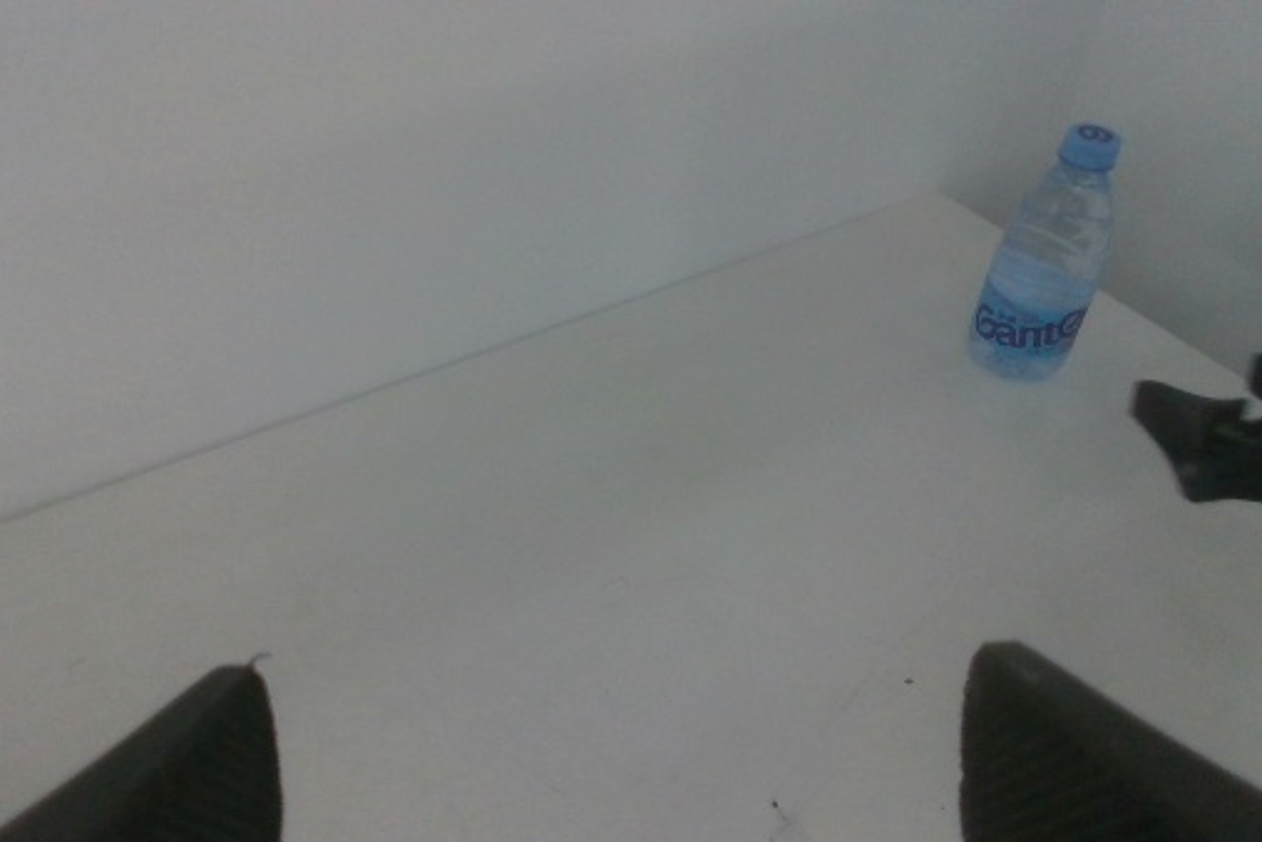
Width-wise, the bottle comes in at 6.1 cm.
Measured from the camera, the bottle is 68.4 cm away.
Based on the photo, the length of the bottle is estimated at 16.3 cm.
